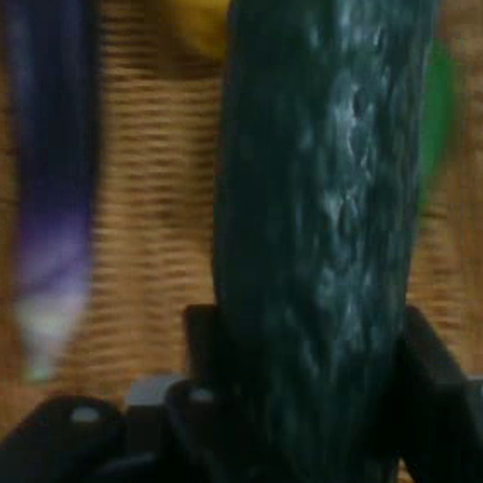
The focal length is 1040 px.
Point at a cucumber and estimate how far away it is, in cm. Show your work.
Location: (334, 2)
Endpoints: (222, 123), (418, 143)
Span in pixels = √((418 − 222)² + (143 − 123)²) = 197 px
True span ≈ 3.0 cm
Distance = focal length × true span / span in pixels = 1040 × 3.0 / 197 = 15.8 cm
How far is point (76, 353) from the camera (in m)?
0.412
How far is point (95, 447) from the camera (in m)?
0.126
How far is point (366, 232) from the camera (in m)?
0.153
